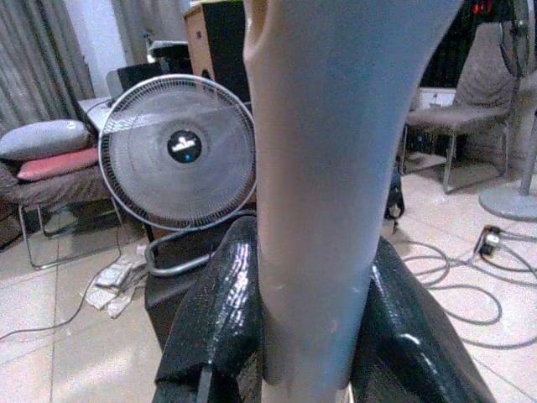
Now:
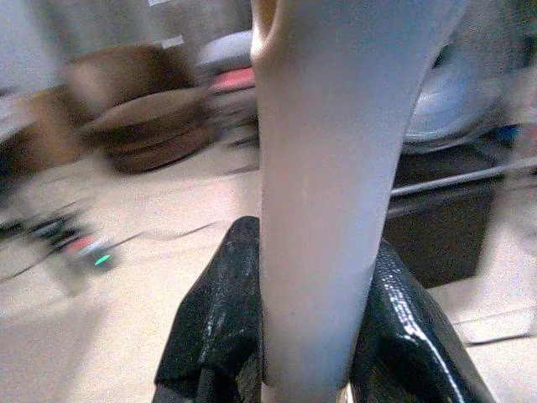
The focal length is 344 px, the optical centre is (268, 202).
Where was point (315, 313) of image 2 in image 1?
moved
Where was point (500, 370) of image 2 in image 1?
out of view
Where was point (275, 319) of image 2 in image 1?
moved
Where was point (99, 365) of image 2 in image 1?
out of view
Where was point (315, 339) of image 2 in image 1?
moved
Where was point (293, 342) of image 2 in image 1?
moved
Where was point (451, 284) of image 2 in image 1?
hidden
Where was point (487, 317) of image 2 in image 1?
hidden
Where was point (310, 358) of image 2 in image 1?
moved
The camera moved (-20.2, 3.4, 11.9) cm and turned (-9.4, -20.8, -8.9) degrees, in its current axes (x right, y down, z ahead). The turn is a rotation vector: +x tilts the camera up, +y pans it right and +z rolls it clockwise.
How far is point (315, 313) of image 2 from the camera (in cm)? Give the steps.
Same point in image 1: it moved, so can't triangulate
Depth ≈ 6.0 cm
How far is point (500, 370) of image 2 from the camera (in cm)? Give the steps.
Same point in image 1: out of view, so can't triangulate
Depth ≈ 72.7 cm
